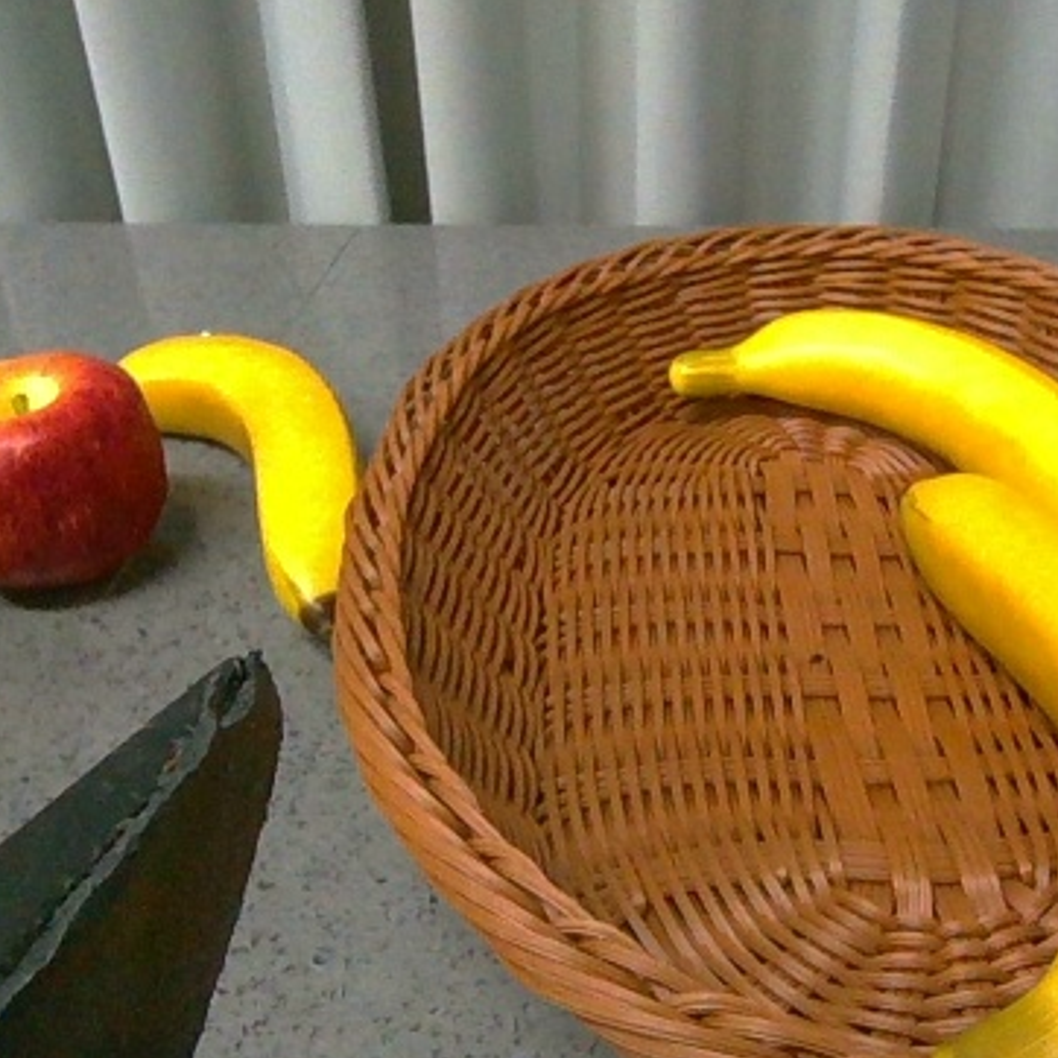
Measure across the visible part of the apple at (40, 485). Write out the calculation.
Physical size ≈ 7.1 cm
Endpoints: (19, 358), (57, 586)
Size in the image = √((57 - 19)² + (586 - 358)²) = 231 px
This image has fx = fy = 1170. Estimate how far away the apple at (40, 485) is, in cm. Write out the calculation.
Depth = focal length · physical size / size in the image = 1170 · 7.1 / 231 = 36.0 cm
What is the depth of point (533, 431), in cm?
38.1
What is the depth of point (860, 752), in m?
0.288
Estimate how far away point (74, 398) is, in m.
0.348
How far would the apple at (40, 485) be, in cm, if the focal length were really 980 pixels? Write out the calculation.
Depth = focal length · physical size / size in the image = 980 · 7.1 / 231 = 30.1 cm
